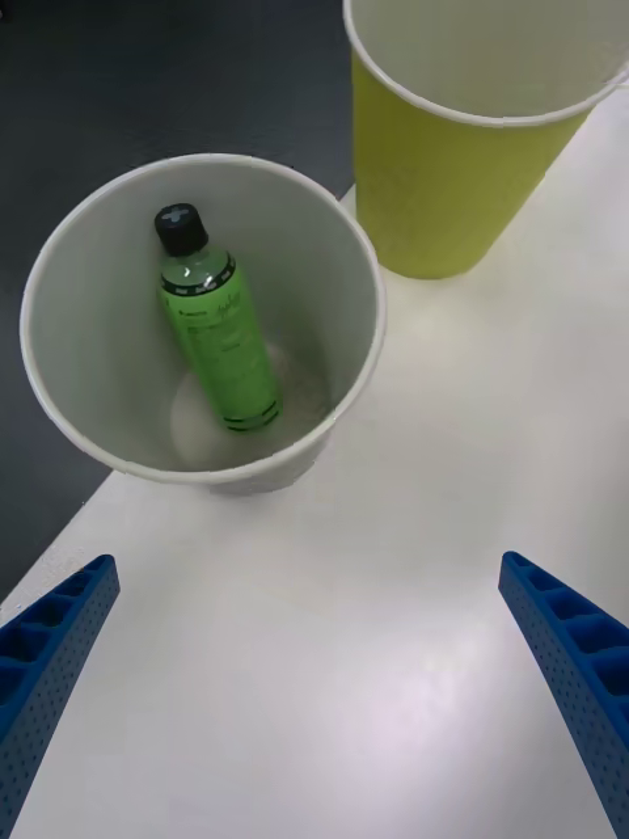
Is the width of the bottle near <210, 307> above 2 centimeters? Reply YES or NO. YES.
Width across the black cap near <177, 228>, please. Around 2.9 centimeters.
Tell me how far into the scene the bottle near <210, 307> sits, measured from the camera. Around 35.8 centimeters.
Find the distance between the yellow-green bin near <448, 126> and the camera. Around 33.8 centimeters.
